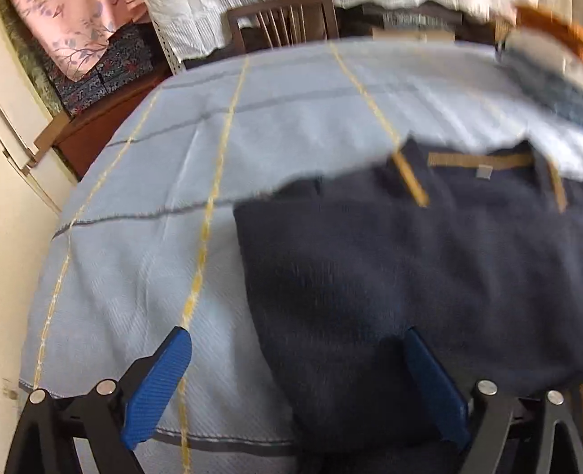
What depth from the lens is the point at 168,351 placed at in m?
0.09

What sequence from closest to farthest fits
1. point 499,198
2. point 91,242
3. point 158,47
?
point 499,198, point 91,242, point 158,47

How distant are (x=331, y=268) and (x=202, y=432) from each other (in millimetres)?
106

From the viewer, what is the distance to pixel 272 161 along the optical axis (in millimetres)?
225

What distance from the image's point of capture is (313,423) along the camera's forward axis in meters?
0.09

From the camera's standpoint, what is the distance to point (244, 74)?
387mm

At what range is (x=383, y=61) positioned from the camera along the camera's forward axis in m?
0.35

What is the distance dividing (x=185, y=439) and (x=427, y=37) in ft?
3.99

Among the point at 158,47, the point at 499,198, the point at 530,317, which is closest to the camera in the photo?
the point at 530,317

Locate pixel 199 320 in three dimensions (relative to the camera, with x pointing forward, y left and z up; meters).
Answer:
(0.145, 0.052, -0.046)

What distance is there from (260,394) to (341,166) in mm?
167

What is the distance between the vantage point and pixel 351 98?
0.919ft

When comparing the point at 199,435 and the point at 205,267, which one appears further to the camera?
the point at 205,267

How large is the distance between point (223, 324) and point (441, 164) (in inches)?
7.22

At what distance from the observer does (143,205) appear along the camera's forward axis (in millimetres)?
221

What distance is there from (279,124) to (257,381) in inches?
9.17

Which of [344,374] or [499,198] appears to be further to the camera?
[499,198]

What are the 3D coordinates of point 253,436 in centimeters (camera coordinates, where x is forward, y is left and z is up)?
(10.3, 1.8, -9.2)

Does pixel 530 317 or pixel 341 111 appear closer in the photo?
pixel 530 317

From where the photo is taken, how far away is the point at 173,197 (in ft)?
0.72

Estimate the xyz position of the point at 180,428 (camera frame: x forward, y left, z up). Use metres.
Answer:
(0.109, 0.058, -0.097)

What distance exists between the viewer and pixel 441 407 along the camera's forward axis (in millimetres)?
65

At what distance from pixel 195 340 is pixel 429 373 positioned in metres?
0.12
